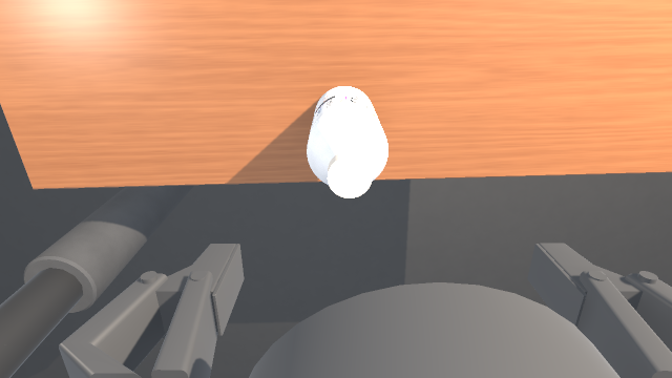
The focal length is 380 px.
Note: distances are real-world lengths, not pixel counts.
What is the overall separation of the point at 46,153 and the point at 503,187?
141.1 centimetres

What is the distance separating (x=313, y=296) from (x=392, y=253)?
1.311 feet

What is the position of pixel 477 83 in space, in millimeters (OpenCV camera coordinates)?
(149, -111, 402)

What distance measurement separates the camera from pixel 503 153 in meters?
0.433

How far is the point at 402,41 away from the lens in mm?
385

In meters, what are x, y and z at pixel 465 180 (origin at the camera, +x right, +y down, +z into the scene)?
(0.492, -0.034, 1.445)

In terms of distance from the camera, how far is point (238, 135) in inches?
16.72

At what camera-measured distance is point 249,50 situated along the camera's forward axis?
0.388 metres

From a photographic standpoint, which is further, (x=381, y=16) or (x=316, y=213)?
(x=316, y=213)

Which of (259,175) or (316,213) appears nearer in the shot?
(259,175)

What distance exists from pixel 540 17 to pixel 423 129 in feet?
0.506

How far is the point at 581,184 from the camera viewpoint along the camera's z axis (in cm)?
145.2

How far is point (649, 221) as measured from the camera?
1517 mm

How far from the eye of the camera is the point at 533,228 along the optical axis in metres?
1.530

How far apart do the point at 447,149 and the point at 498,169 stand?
0.216 ft

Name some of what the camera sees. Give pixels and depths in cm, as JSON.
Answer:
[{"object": "bottle", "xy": [347, 142], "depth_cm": 27.0}]

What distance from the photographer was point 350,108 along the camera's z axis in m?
0.300

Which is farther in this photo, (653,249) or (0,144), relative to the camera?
(653,249)
